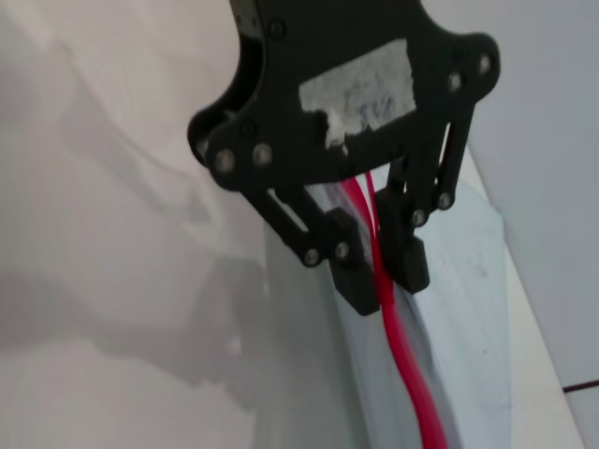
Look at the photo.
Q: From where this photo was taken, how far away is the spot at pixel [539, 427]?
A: Approximately 353 mm
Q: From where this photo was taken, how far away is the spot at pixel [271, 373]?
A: Approximately 244 mm
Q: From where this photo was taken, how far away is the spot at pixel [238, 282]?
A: Approximately 251 mm
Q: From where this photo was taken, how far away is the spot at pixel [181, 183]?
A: Approximately 253 mm
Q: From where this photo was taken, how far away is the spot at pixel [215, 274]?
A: Approximately 246 mm
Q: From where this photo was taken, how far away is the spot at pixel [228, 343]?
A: Approximately 237 mm
